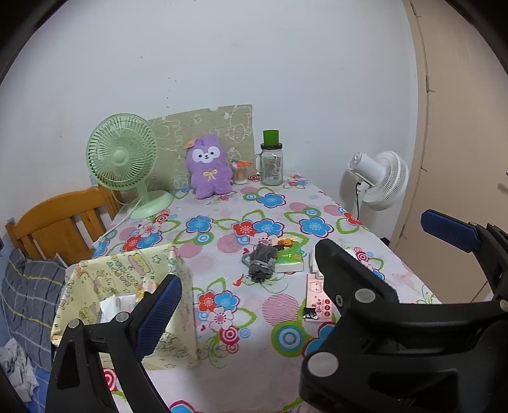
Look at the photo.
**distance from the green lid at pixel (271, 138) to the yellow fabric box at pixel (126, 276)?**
~0.542 m

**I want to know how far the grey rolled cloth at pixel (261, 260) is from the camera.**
~0.309 m

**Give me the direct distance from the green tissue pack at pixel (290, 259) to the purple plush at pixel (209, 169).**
~0.400 m

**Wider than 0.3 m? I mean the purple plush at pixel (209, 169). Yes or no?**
No

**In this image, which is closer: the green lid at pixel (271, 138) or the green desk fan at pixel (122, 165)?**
The green desk fan

